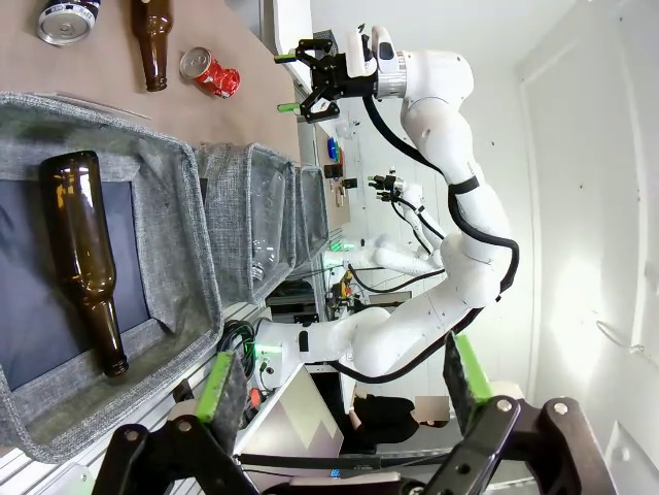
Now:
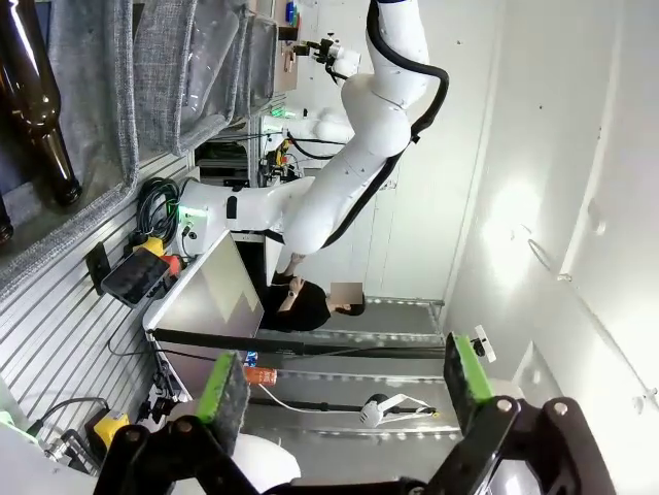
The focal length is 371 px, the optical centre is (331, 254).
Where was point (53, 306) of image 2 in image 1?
hidden
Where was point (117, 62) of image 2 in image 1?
[195, 232]
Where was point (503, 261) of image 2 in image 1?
[577, 349]
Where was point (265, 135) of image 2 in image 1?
[327, 270]
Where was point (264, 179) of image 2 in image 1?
[331, 311]
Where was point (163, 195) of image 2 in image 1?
[239, 335]
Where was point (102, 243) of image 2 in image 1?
[187, 380]
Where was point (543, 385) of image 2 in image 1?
[633, 460]
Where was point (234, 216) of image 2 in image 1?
[306, 349]
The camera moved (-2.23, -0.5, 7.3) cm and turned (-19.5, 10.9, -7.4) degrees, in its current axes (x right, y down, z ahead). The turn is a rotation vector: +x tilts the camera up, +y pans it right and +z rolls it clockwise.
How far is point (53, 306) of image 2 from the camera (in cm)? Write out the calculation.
In image 1: hidden, so can't triangulate
Depth by eye: about 44.9 cm
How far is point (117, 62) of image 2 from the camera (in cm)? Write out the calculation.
In image 1: (195, 232)
Lens distortion: too large to triangulate
Depth by eye: about 25.6 cm
